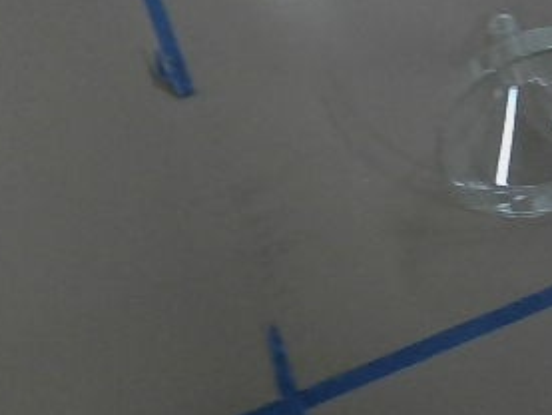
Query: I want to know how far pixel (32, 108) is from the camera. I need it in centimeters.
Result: Roughly 52.1 cm.
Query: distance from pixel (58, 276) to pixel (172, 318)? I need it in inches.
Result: 2.5 in or so.
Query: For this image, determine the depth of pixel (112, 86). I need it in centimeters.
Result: I'd estimate 52.1 cm.
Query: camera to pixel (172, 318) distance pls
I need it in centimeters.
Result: Pixel (172, 318) sits about 49.2 cm away.
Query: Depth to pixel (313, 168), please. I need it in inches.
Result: I'd say 19.9 in.
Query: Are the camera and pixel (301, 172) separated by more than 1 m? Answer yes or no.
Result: No.
